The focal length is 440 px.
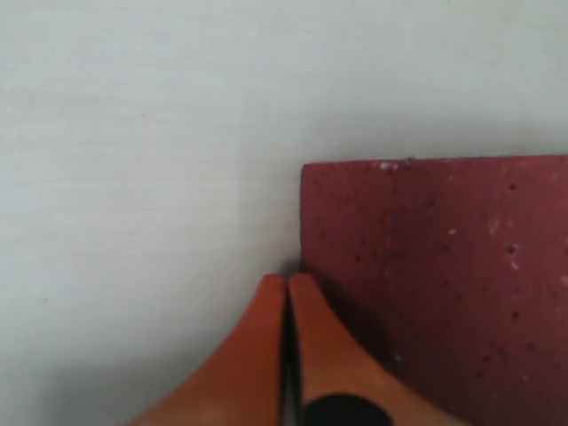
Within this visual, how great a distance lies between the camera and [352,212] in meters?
0.10

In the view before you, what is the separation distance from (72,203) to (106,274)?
0.02 metres

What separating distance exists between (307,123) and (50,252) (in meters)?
0.08

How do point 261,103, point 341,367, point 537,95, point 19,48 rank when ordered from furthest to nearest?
point 537,95, point 261,103, point 19,48, point 341,367

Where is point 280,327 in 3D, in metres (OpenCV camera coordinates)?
(0.000, 0.027, 0.089)

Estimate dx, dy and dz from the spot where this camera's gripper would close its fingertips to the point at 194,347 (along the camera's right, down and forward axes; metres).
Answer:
(-0.027, 0.012, 0.007)

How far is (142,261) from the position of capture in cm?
12.1

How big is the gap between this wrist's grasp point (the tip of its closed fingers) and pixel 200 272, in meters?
0.03

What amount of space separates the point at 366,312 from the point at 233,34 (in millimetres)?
85

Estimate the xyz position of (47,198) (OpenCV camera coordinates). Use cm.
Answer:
(-6.0, 0.1, 11.2)

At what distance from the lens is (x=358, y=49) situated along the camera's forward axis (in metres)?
0.14

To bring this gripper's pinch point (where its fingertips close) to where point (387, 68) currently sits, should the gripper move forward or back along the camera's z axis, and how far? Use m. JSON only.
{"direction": "forward", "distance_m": 0.027}

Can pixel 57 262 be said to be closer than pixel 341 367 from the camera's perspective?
No

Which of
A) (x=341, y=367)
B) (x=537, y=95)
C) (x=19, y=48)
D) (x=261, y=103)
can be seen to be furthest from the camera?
(x=537, y=95)

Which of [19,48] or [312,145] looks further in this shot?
[312,145]

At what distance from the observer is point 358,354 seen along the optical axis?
7.8 cm

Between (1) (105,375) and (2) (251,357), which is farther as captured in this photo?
(1) (105,375)

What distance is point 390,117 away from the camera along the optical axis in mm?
148

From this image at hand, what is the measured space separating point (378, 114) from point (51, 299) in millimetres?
111

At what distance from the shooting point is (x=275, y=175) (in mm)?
133

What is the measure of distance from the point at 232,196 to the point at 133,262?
0.107 ft

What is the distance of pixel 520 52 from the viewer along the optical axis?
0.546 feet

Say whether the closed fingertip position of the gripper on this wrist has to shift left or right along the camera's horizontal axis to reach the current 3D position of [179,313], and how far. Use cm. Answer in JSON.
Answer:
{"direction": "left", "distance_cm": 3.1}

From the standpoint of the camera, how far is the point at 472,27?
15.8 centimetres

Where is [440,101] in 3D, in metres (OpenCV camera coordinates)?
(0.055, -0.032, 0.154)

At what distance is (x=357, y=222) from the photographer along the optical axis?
10.1 cm

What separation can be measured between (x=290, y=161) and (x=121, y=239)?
5.4cm
